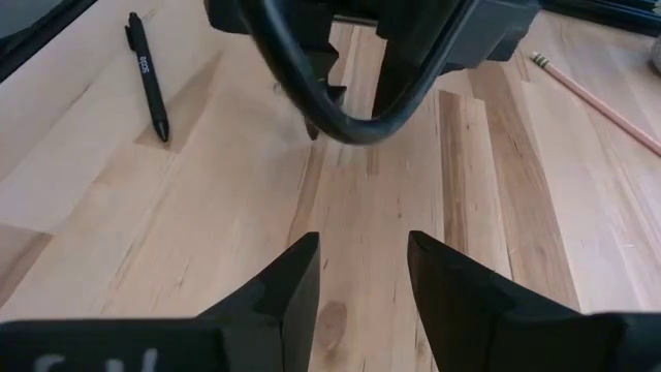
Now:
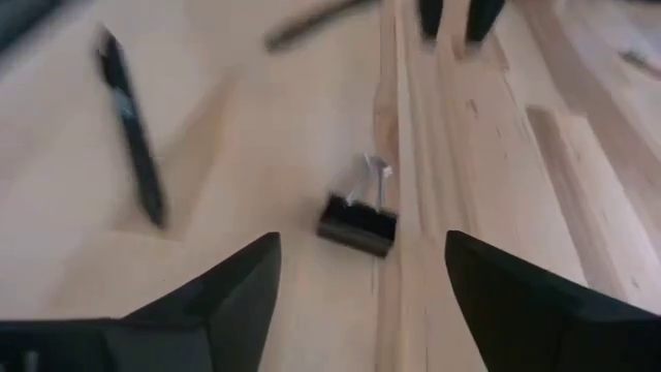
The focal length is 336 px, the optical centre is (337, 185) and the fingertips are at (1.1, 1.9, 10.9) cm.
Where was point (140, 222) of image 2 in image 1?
[153, 140]
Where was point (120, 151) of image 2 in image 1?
[140, 96]
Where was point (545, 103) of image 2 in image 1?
[455, 91]
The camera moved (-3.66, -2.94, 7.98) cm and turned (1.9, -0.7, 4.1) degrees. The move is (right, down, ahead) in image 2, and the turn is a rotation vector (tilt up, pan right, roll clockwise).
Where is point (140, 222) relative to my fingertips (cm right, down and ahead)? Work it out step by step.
Same point in image 1: (153, 140)
Lens distortion: small
Corrected for the turn = (153, 140) rotated by (-1.9, 0.7, -4.1) degrees = (157, 165)
Disparity in y = 165 − 222 = -57 px
Pixels from centre = 165 − 185 = -20 px
Depth = (focal length × move down − pixels from centre × move ahead) ÷ disparity = (336 × (-2.94) − (-20) × 7.98) ÷ (-57) = (-987.84 − (-159.6)) ÷ (-57) = -828.24 ÷ (-57) = 14.5 cm
Right of the camera = (x − centre x) × depth ÷ focal length = (140 − 337) × 14.5 ÷ 336 = -8.5 cm
Down from the camera = (y − centre y) × depth ÷ focal length = (222 − 185) × 14.5 ÷ 336 = 1.6 cm
From the fingertips = (right, down, depth) − fingertips = (-8.5, 1.6, 14.5) − (1.1, 1.9, 10.9) = (-9.6, -0.3, 3.6) cm
Would the fingertips close on that exact spot? no
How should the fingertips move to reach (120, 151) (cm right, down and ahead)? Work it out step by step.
Same point in image 1: (140, 96)
Lens distortion: small
Corrected for the turn = (140, 96) rotated by (-1.9, 0.7, -4.1) degrees = (142, 122)
Disparity in y = 122 − 151 = -29 px
Pixels from centre = 122 − 185 = -63 px
Depth = (focal length × move down − pixels from centre × move ahead) ÷ disparity = (336 × (-2.94) − (-63) × 7.98) ÷ (-29) = (-987.84 − (-502.74)) ÷ (-29) = -485.1 ÷ (-29) = 16.7 cm
Right of the camera = (x − centre x) × depth ÷ focal length = (120 − 337) × 16.7 ÷ 336 = -10.8 cm
Down from the camera = (y − centre y) × depth ÷ focal length = (151 − 185) × 16.7 ÷ 336 = -1.7 cm
From the fingertips = (right, down, depth) − fingertips = (-10.8, -1.7, 16.7) − (1.1, 1.9, 10.9) = (-11.9, -3.6, 5.8) cm
Would the fingertips close on that exact spot? no
